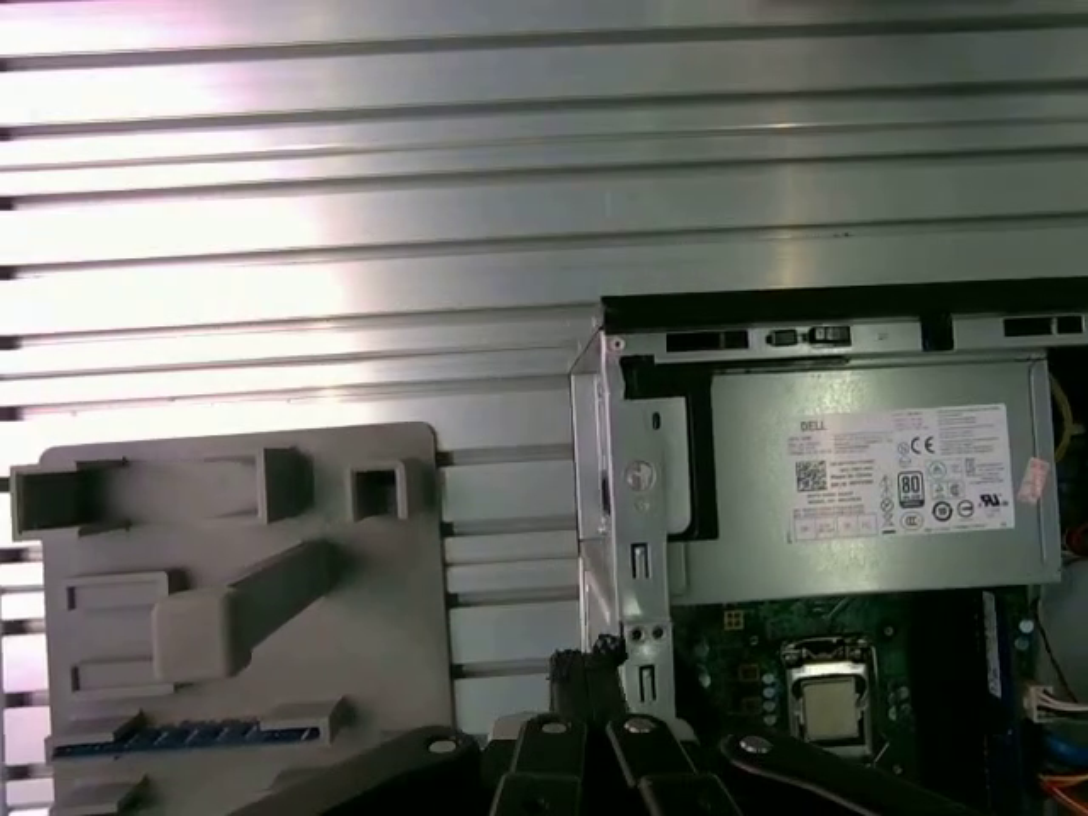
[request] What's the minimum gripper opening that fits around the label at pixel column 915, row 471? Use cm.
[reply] Maybe 4.1 cm.
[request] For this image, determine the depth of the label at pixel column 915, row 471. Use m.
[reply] The depth is 0.226 m.
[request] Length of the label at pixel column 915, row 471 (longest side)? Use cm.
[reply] 7.5 cm.
